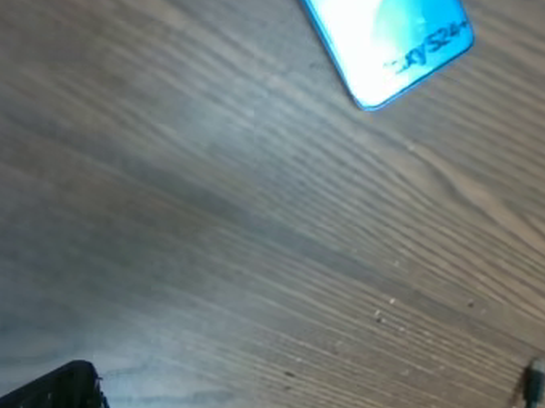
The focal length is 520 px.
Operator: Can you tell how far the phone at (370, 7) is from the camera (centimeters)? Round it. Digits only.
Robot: 25
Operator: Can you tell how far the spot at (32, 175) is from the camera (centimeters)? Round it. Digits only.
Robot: 25
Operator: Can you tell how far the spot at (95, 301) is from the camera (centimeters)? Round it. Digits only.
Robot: 26
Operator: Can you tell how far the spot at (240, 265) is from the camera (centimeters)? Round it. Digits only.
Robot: 27
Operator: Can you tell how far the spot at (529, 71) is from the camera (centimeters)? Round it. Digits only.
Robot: 29
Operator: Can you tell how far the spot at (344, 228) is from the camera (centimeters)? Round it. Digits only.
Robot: 28
